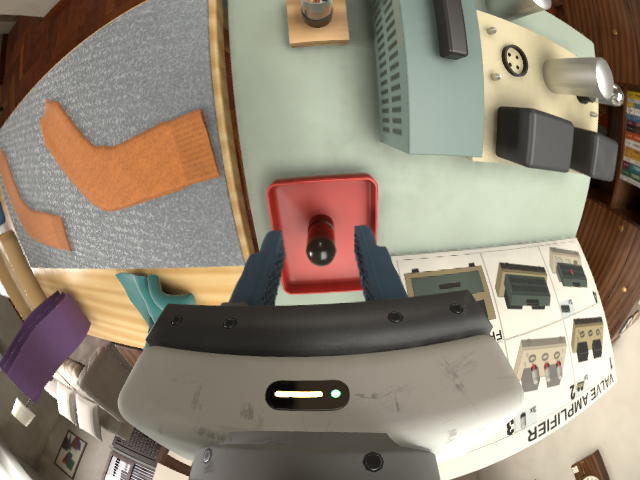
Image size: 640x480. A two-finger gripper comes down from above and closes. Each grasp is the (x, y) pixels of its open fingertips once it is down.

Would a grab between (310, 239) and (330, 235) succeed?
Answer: No

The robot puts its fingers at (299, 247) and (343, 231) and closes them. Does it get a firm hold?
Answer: Yes

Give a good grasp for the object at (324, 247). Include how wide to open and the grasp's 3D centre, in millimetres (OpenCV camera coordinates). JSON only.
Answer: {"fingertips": [[296, 240], [345, 240]], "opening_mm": 50, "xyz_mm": [1, 0, 250]}

